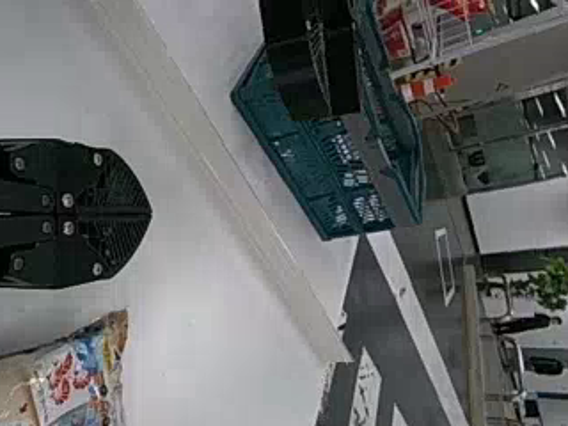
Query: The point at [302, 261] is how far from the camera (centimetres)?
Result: It's 58.6 centimetres away.
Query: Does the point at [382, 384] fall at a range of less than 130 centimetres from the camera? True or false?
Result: False.
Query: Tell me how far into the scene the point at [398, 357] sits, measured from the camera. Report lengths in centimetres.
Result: The point at [398, 357] sits about 330.2 centimetres away.
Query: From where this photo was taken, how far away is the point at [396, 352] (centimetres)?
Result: I'd say 329.6 centimetres.
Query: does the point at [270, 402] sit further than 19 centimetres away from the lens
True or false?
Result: True.
